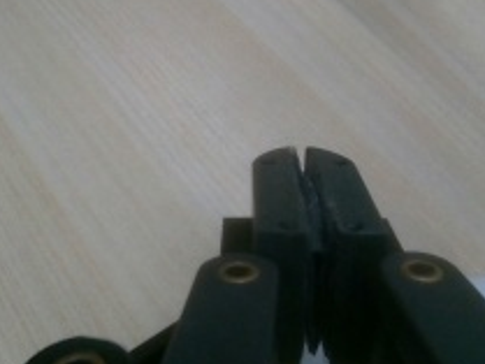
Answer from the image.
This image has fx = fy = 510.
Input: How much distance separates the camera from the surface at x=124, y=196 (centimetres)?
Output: 14.4 cm.
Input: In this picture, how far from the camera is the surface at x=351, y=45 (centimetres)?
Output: 16.7 cm.
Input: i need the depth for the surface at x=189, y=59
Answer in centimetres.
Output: 16.4 cm.
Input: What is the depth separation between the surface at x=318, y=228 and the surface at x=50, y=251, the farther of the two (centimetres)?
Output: 5.2 cm.
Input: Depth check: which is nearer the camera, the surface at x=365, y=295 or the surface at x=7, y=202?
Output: The surface at x=365, y=295.
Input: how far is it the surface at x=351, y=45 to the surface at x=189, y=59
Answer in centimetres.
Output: 5.4 cm.
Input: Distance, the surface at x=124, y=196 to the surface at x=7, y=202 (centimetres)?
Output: 3.2 cm.
